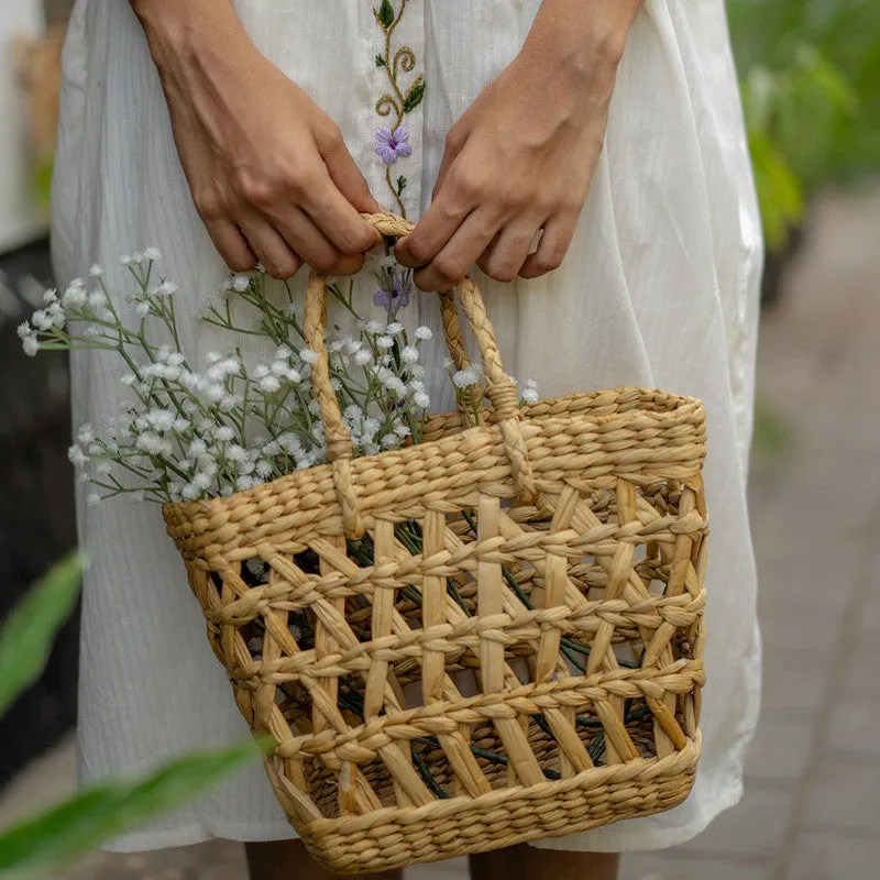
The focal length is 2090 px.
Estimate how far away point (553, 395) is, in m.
1.269
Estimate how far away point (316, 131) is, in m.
1.174
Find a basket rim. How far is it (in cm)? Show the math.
Pixel: (531, 421)
Edges: (166, 523), (699, 399)
Size in pixels = sqrt((699 - 166)^2 + (523 - 399)^2) = 547 px
Actual size: about 29.7 cm
Depth = focal length * actual size / size in pixels = 2090 * 29.7 / 547 = 113.5 cm
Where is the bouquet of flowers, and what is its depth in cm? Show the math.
Pixel: (234, 393)
Edges: (28, 353), (534, 384)
Size in pixels = sqrt((534 - 28)^2 + (384 - 353)^2) = 507 px
Actual size: about 29.0 cm
Depth = focal length * actual size / size in pixels = 2090 * 29.0 / 507 = 119.5 cm
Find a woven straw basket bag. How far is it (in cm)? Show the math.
Pixel: (468, 615)
Edges: (256, 729), (701, 479)
Size in pixels = sqrt((701 - 256)^2 + (729 - 479)^2) = 510 px
Actual size: about 28.0 cm
Depth = focal length * actual size / size in pixels = 2090 * 28.0 / 510 = 114.7 cm
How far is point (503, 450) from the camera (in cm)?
112.9
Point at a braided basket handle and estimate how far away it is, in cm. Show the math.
Pixel: (458, 354)
Edges: (308, 288), (535, 491)
Size in pixels = sqrt((535 - 308)^2 + (491 - 288)^2) = 305 px
Actual size: about 16.7 cm
Depth = focal length * actual size / size in pixels = 2090 * 16.7 / 305 = 114.4 cm
